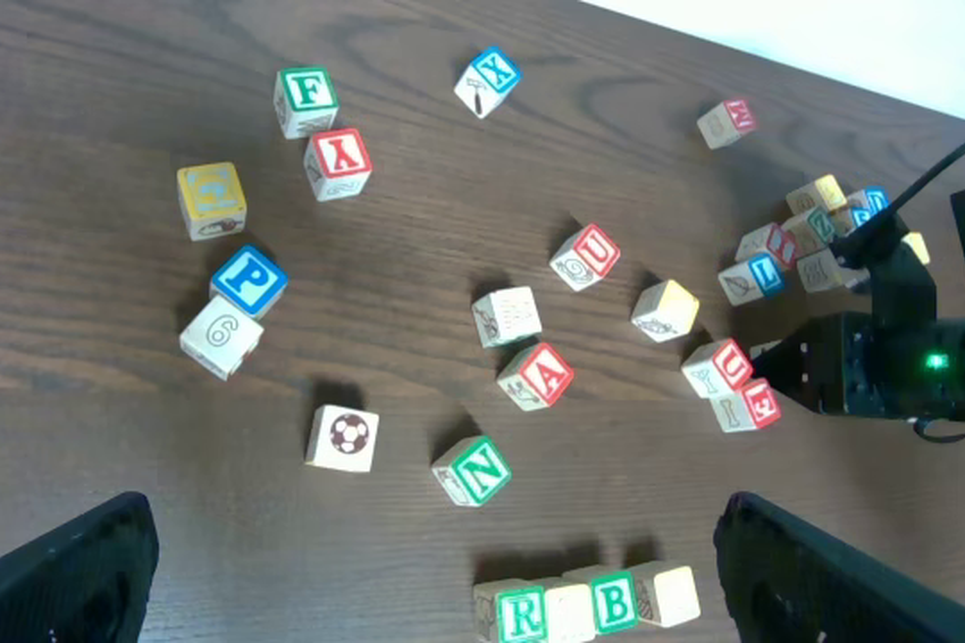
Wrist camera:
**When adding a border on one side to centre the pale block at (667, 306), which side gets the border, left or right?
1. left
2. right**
2

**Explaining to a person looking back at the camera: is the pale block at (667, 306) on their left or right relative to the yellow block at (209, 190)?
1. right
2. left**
2

